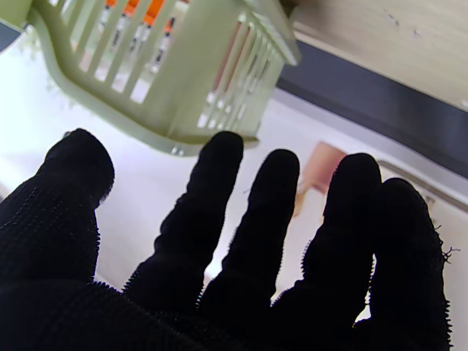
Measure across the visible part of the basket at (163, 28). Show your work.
True size ≈ 27.5 cm
Opposite edges: (43, 54), (298, 54)
Size in the image = 298 - 43 = 255 px
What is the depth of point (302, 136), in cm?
60.3
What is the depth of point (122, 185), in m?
0.793
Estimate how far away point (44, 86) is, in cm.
87.8
